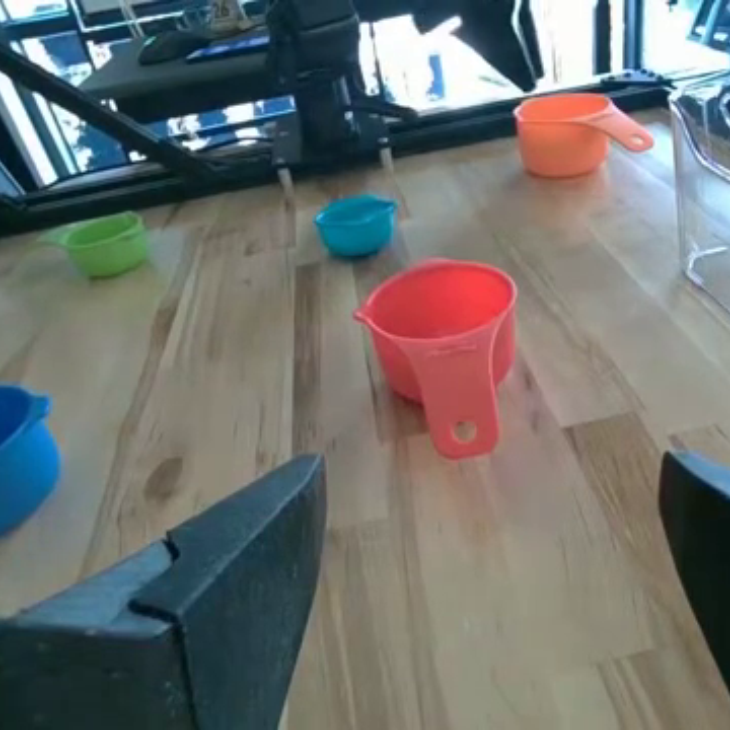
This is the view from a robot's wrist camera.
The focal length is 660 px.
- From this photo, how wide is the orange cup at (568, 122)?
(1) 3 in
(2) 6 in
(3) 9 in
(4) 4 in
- 4
